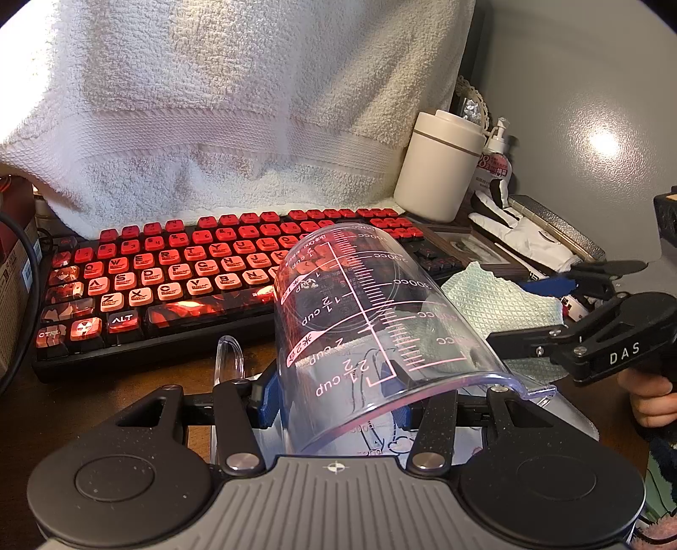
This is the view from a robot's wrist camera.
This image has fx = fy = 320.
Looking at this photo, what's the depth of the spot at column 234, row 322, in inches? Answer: 6.4 in from the camera.
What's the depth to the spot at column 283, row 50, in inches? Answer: 7.9 in, roughly.
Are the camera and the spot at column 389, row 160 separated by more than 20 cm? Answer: yep
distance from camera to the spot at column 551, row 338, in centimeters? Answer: It's about 14.7 cm away.
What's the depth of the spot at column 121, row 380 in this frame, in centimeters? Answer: I'd estimate 13.0 cm.
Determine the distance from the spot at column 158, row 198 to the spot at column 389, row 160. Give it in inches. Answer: My estimate is 10.3 in.
